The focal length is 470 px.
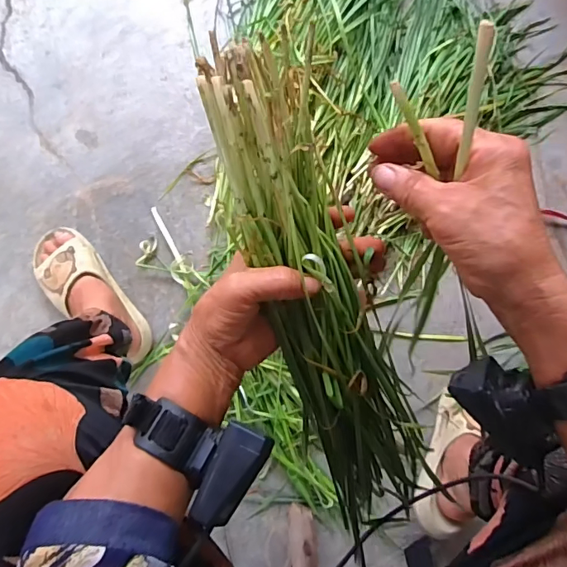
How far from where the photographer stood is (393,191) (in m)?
0.307

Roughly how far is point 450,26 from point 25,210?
81.5cm

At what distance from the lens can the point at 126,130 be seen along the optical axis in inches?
32.30

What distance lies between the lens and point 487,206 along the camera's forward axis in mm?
265

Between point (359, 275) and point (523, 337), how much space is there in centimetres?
12.8

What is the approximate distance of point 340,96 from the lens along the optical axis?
792mm

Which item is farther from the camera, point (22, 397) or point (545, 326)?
point (22, 397)

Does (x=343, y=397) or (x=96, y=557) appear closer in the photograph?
(x=96, y=557)

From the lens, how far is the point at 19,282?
78.3 cm

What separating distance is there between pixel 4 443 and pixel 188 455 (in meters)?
0.121

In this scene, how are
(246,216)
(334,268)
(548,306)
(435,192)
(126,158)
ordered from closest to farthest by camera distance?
1. (548,306)
2. (435,192)
3. (246,216)
4. (334,268)
5. (126,158)

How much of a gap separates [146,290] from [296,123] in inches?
21.06

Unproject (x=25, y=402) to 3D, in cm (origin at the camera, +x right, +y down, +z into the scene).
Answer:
(-18.4, 8.5, 33.6)

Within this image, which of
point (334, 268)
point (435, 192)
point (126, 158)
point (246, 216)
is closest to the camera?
point (435, 192)

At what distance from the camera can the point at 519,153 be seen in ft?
0.894

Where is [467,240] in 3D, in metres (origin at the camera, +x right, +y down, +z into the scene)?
(0.104, -0.024, 0.266)

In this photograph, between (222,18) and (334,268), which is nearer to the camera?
(334,268)

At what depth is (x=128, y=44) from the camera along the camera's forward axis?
0.839 m

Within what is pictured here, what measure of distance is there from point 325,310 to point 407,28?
709mm

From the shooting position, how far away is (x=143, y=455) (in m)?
0.316

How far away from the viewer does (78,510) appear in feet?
0.968

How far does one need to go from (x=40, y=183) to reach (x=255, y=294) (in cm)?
65.0

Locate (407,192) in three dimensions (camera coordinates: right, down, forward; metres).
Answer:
(0.078, -0.057, 0.296)
